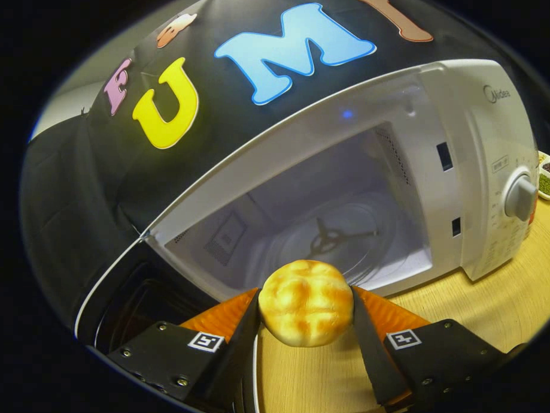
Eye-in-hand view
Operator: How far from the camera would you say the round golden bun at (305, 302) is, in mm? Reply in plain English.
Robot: From where the picture was taken, the round golden bun at (305, 302) is about 103 millimetres away.
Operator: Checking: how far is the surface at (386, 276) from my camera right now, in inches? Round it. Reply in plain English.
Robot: From the viewpoint of this photo, the surface at (386, 276) is 7 inches away.
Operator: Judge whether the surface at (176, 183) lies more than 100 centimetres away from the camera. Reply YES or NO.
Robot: NO
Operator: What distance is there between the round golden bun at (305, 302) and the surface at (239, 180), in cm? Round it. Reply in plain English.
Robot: In the real scene, the round golden bun at (305, 302) and the surface at (239, 180) are separated by 10 centimetres, point to point.
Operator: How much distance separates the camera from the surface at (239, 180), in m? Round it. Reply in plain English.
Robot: From the lens, the surface at (239, 180) is about 0.13 metres away.
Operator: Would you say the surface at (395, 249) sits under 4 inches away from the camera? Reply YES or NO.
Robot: NO
